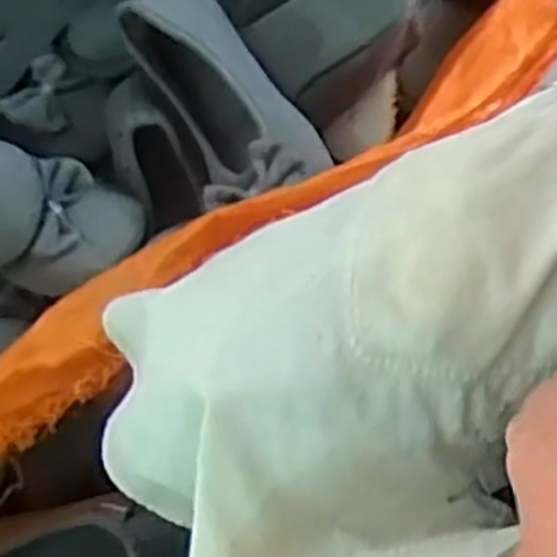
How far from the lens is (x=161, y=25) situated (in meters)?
0.675

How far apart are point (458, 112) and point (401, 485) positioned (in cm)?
26.2

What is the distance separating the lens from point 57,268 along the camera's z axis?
2.344ft

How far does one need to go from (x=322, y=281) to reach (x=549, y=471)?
148 millimetres

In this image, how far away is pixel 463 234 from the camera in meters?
0.364

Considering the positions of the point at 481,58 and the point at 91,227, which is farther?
the point at 91,227

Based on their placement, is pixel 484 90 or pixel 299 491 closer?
pixel 299 491

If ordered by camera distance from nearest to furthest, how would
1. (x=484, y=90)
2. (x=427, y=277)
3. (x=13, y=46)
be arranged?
(x=427, y=277), (x=484, y=90), (x=13, y=46)

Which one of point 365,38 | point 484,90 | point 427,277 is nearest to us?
point 427,277

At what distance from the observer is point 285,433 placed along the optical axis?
36.6 centimetres

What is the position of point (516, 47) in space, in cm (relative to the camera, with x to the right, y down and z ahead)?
(15.5, -15.1, 57.7)

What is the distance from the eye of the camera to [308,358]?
363mm

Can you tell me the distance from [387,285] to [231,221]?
22.2cm

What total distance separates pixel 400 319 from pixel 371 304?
1.3 cm

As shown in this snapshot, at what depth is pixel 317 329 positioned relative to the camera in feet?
1.200

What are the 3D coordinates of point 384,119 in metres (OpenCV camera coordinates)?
(0.086, -0.128, 0.727)

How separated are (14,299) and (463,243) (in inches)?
19.33

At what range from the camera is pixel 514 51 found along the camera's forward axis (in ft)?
1.892

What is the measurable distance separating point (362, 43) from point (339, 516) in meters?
0.379

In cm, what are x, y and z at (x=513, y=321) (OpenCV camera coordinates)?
(9.6, 1.8, 36.2)

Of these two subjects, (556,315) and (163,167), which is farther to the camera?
(163,167)

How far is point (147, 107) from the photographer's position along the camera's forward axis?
694mm

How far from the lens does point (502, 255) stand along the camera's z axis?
14.20 inches
